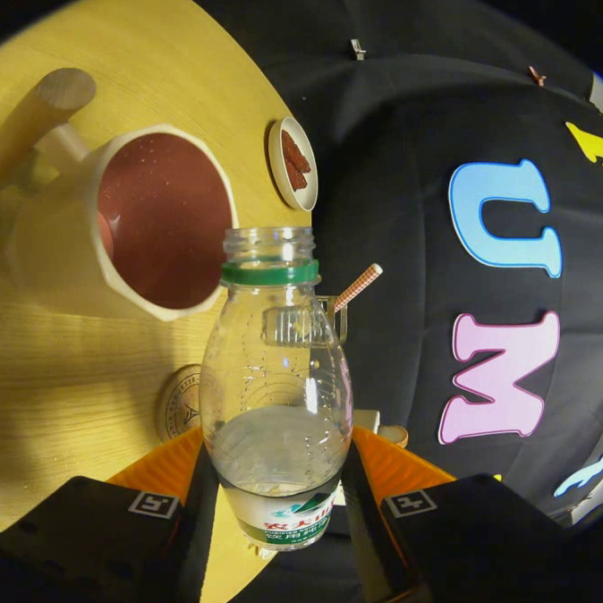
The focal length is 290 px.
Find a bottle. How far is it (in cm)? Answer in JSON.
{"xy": [272, 375], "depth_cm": 8.9}
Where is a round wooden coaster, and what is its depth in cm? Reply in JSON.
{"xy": [177, 412], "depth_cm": 23.3}
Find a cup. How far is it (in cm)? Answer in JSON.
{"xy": [117, 256], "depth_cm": 16.0}
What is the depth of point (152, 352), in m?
0.226
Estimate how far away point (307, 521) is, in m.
0.100
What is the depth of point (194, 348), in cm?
27.8
